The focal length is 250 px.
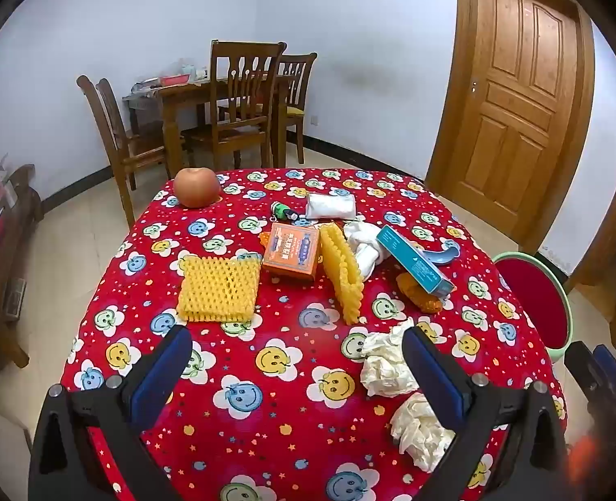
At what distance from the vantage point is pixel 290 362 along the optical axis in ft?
0.626

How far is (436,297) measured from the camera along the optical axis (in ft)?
0.732

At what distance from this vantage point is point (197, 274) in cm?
23.8

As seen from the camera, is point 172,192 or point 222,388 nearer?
point 222,388

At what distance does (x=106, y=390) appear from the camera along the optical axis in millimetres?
49

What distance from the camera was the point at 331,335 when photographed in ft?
0.692

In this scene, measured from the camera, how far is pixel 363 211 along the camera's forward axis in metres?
0.384

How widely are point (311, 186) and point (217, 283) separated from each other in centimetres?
26.4

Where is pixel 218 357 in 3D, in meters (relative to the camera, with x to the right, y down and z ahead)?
(-0.075, 0.090, 0.187)

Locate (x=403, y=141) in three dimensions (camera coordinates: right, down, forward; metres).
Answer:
(0.700, -0.789, 1.605)

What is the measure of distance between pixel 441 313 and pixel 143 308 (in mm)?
315

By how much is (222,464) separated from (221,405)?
4.9 centimetres

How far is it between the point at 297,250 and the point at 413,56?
176.6 cm

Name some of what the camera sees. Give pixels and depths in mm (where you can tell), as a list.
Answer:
- orange peel [420, 296]: 228 mm
- teal-and-white box [414, 259]: 222 mm
- door [510, 104]
- red smiley-flower cloth [286, 377]: 180 mm
- apple [197, 187]: 343 mm
- folded white cloth [329, 206]: 340 mm

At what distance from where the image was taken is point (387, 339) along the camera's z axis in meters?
0.177

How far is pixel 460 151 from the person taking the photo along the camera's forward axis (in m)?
1.478

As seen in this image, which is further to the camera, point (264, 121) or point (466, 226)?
point (466, 226)
